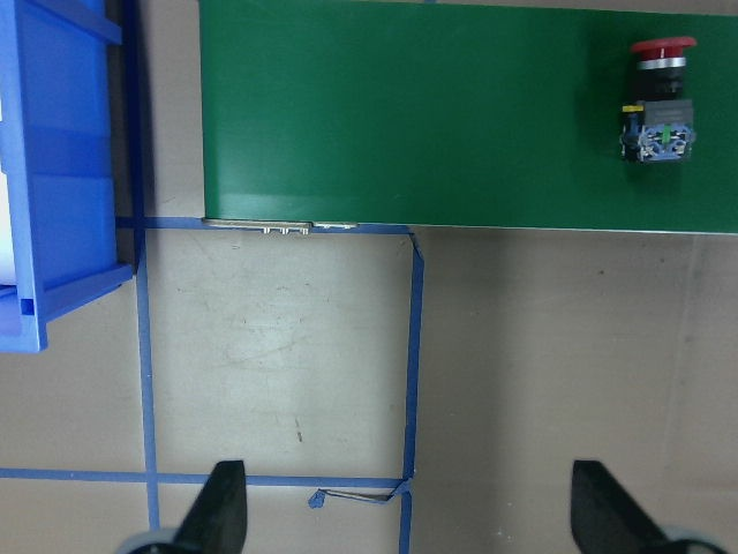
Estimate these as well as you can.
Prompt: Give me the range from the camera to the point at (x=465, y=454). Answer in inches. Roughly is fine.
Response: 20

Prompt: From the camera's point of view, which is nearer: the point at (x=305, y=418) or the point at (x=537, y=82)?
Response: point at (x=537, y=82)

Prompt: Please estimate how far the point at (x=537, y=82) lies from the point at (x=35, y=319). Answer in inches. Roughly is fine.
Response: 14

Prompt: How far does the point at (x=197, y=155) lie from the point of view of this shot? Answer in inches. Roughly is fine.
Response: 18

